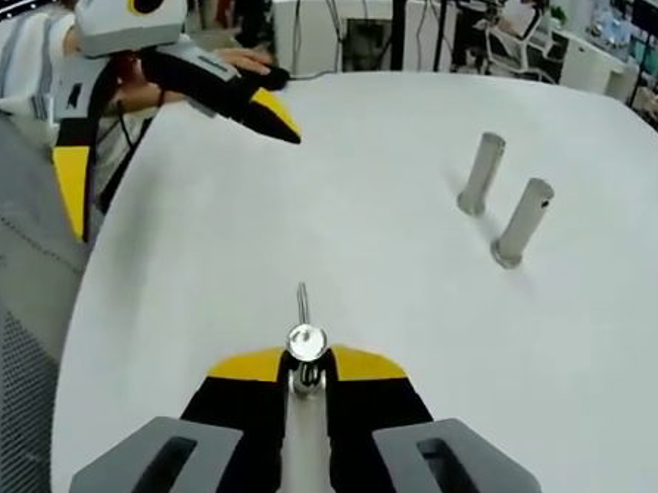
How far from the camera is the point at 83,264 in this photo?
0.646 ft

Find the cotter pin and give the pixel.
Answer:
(303,299)

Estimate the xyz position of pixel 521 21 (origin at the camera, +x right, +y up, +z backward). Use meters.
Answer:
(1.395, 1.467, -1.416)

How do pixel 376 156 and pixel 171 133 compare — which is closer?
pixel 376 156

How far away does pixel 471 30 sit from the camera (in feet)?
5.68

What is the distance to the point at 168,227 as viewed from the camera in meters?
0.22

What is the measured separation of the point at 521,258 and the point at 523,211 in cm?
4.5

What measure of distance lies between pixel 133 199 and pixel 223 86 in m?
0.14

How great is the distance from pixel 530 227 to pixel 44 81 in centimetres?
37.0

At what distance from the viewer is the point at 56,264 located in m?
0.17

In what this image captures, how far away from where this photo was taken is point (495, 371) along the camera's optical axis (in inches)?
5.93

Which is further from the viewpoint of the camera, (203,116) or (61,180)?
(203,116)

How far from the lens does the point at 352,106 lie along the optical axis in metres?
0.35

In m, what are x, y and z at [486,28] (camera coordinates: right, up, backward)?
(1.184, 1.492, -1.619)

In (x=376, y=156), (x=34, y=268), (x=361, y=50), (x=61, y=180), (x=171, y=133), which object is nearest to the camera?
(x=61, y=180)

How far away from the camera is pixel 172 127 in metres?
0.33

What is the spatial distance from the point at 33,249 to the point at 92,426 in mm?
138

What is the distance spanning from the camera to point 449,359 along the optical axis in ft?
0.52
